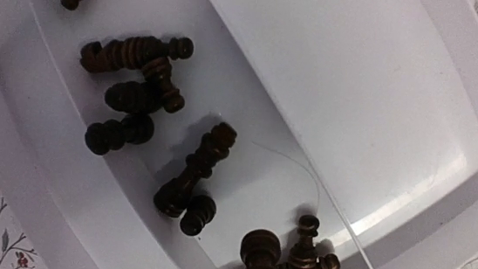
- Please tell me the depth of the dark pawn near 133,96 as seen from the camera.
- 5 inches
